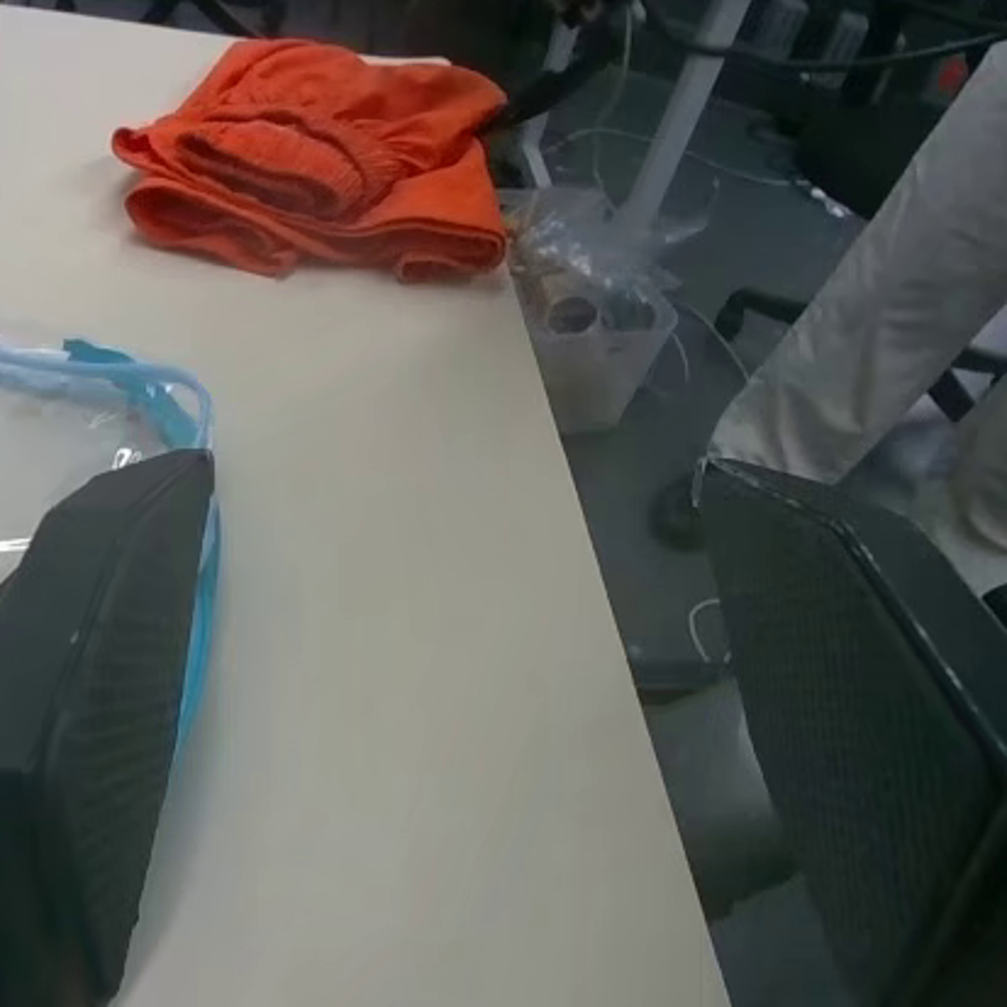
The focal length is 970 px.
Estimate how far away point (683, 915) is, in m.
0.25
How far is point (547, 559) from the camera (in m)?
0.33
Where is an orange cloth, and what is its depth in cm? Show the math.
Location: (313, 152)
Edges: (115, 151), (483, 165)
Span in pixels = √((483 - 115)² + (165 - 151)²) = 368 px
Physical span ≈ 18.1 cm
Distance from the camera = focal length × physical span / span in pixels = 970 × 18.1 / 368 = 47.7 cm
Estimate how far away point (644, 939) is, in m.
0.24
